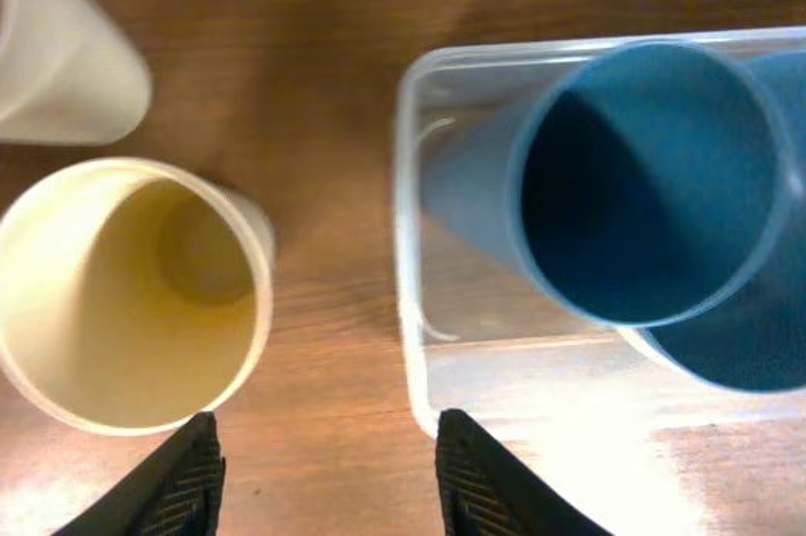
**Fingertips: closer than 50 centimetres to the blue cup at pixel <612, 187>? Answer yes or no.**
Yes

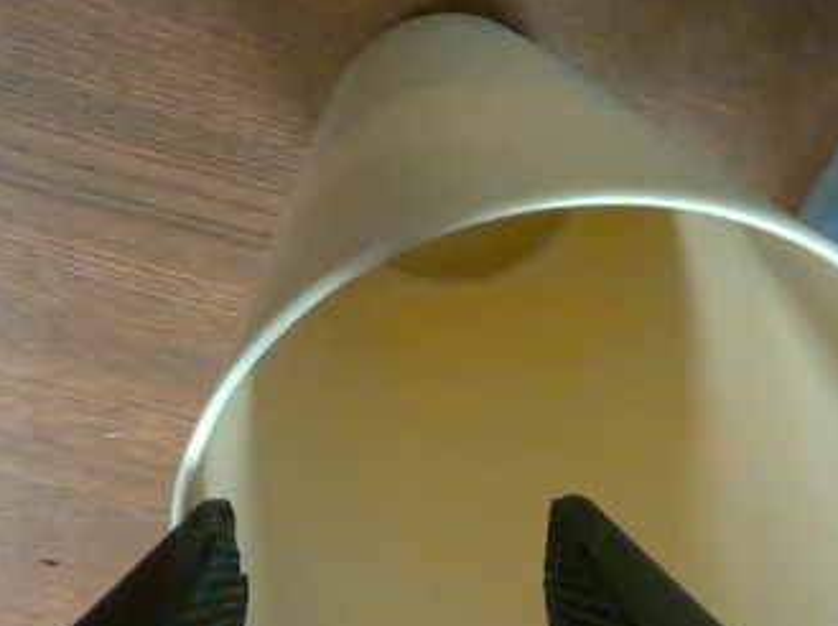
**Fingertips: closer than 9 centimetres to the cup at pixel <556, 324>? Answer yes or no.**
No

